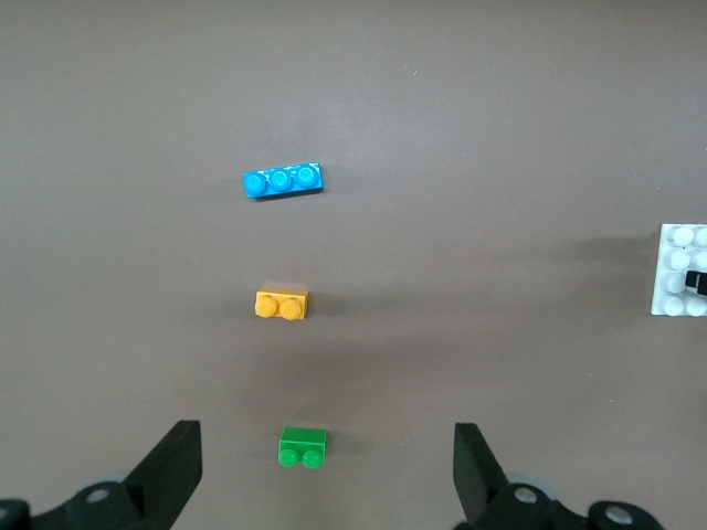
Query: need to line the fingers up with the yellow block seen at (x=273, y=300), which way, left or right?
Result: Pretty sure it's left.
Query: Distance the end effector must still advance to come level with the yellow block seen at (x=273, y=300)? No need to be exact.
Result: About 38 centimeters along the axis.
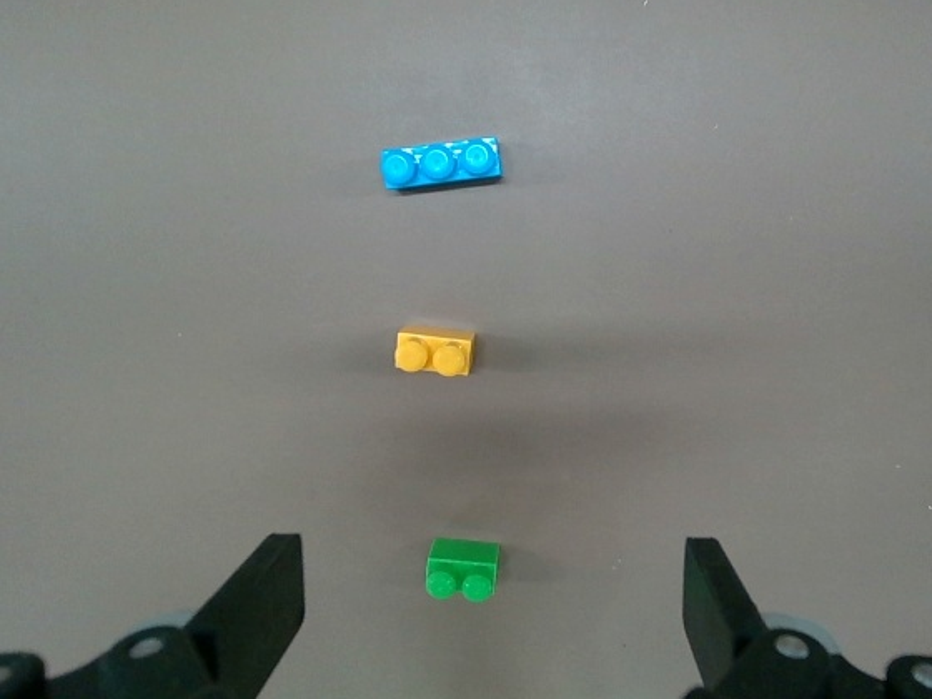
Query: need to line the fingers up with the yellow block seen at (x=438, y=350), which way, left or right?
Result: Pretty sure it's left.
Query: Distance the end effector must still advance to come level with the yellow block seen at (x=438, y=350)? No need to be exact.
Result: About 37 centimeters along the axis.
